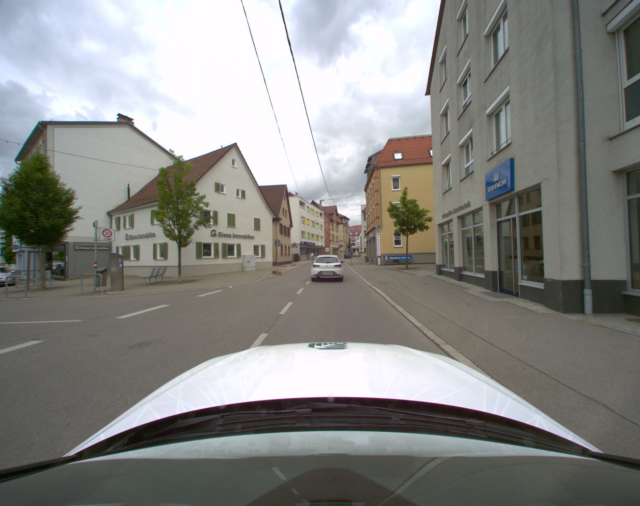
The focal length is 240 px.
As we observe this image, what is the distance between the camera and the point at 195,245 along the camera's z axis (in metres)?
17.2

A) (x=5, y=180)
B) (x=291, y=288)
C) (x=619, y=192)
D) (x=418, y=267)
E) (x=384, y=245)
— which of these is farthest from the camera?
(x=384, y=245)

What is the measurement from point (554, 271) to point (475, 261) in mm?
4365

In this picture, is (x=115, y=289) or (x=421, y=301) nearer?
(x=421, y=301)

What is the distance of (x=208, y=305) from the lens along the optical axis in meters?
7.25

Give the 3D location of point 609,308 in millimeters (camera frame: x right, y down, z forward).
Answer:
(6114, 1207, 5145)

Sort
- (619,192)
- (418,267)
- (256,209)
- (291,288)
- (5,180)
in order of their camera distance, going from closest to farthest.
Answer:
(619,192) < (291,288) < (5,180) < (418,267) < (256,209)

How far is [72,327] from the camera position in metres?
5.29

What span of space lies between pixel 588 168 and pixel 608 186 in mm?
559

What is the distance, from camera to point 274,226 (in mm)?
29994

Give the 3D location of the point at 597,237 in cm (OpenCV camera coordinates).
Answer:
(592, -30, 520)

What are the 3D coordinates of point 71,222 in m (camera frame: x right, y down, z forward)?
(-14.01, -1.57, 13.26)

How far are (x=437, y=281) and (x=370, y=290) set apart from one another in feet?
12.5

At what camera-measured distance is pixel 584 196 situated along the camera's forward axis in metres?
5.15

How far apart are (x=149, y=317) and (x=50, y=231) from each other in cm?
1165

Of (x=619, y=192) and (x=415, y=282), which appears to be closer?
(x=619, y=192)

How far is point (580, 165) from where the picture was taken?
5.13m

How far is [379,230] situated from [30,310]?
25056mm

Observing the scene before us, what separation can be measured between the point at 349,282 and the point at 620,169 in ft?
31.2

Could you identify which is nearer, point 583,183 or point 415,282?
point 583,183

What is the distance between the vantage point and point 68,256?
741 inches

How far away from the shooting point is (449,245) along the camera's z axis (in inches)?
493

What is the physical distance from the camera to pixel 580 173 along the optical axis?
514 centimetres
